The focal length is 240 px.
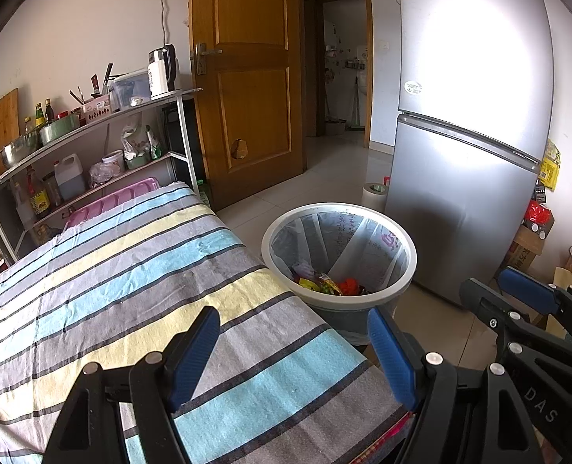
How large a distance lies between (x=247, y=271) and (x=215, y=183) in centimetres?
118.0

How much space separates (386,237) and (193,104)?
1.192 m

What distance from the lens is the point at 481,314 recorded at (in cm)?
9.9

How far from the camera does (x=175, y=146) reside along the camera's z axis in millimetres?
1206

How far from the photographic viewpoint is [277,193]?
158.0 centimetres

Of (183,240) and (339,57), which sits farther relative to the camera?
(339,57)

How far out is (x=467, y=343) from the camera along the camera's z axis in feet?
2.003

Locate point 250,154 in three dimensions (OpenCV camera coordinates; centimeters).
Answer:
(-22.0, -48.1, 142.4)

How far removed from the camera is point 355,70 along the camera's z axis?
3037mm

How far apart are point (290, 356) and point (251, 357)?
3.2cm

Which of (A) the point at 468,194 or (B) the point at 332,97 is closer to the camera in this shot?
(A) the point at 468,194

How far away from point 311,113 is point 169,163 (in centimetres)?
202.4

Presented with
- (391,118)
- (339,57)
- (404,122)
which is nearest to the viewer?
(404,122)

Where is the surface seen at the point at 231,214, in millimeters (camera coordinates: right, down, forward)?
(-316, -104, 1379)

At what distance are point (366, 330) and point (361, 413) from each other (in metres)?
0.206

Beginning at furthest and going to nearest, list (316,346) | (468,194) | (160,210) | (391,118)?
(391,118) > (468,194) > (160,210) > (316,346)

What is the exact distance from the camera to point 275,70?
1.262m

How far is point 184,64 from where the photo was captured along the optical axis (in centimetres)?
101.0

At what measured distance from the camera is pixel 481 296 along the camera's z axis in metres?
0.103

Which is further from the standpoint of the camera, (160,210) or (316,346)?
(160,210)

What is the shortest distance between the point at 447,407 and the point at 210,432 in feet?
0.523

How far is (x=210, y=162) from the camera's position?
1.263 meters

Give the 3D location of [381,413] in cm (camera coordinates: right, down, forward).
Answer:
(6.9, 13.1, 12.9)
